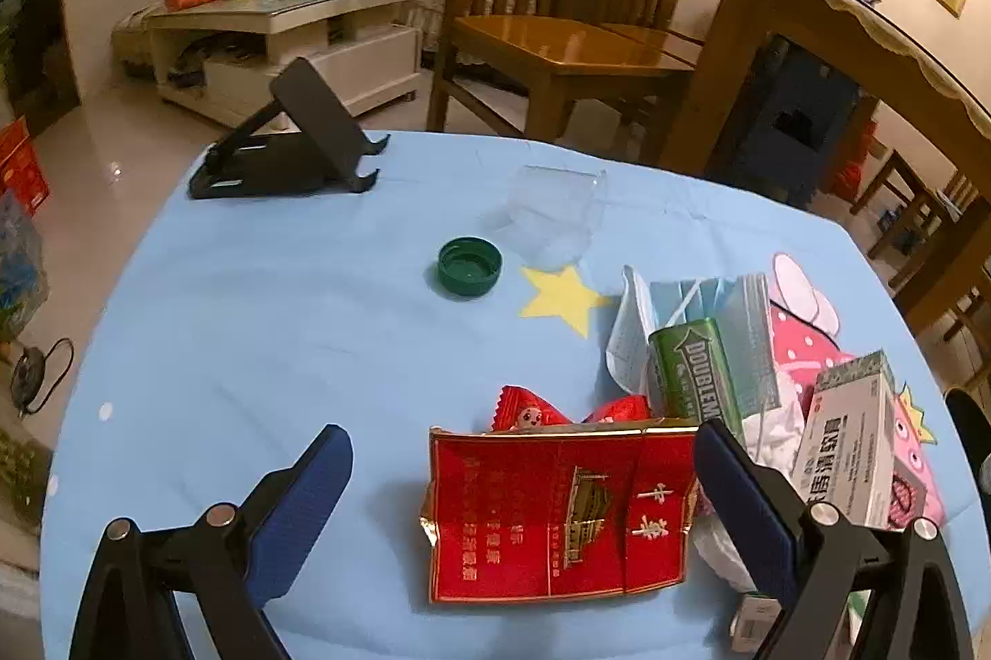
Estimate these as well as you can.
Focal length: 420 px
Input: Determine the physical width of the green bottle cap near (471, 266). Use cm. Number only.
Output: 3.3
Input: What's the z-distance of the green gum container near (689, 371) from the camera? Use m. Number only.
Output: 0.156
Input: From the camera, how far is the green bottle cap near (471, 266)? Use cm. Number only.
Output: 21.5
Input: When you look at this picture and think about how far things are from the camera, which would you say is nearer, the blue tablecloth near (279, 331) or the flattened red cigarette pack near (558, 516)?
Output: flattened red cigarette pack
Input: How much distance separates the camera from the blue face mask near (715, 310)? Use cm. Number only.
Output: 17.9
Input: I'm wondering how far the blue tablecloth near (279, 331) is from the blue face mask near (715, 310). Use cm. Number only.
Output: 20.4
